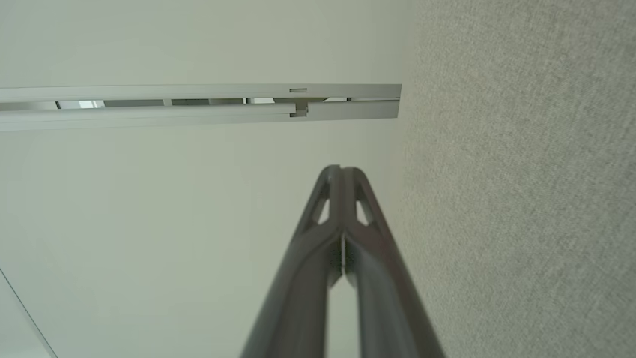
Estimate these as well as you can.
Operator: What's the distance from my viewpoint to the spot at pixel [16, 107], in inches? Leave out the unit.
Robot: 27.3
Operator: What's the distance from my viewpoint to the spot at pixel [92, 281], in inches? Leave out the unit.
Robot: 37.3
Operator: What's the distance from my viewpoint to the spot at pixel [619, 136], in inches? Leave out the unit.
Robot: 5.3
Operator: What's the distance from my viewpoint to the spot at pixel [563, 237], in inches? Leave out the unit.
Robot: 6.5
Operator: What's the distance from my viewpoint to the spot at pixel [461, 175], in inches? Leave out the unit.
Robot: 10.1
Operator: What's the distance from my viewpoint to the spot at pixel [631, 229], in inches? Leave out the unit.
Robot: 5.2
